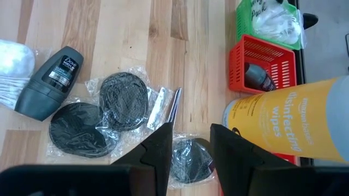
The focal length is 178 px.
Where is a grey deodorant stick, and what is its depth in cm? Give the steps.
Location: (49, 82)
Opposite edges: (27, 115), (77, 51)
Apparent size = √((77 − 27)² + (115 − 51)²) = 81 px
Real size ≈ 10.7 cm
Depth = focal length × real size / apparent size = 178 × 10.7 / 81 = 23.5 cm
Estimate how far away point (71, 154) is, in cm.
25.2
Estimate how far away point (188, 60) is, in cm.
35.4
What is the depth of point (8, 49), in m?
0.221
